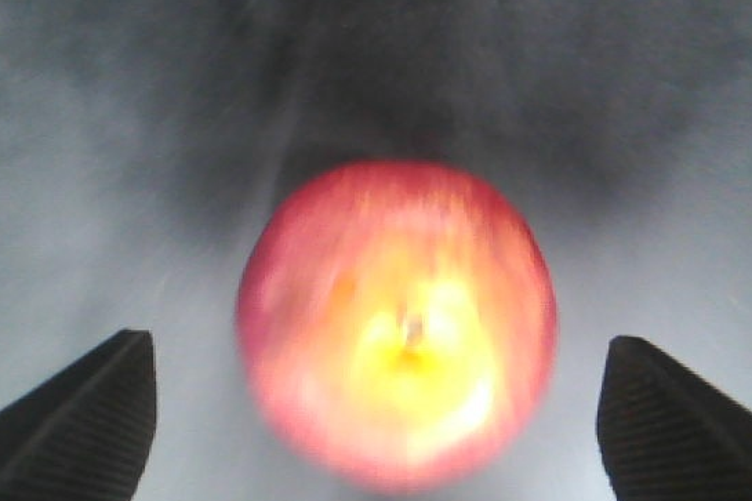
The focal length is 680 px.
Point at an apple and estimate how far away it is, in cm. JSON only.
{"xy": [395, 309], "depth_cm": 15.1}
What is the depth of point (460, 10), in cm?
21.7
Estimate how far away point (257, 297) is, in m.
0.16
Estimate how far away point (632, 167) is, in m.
0.22
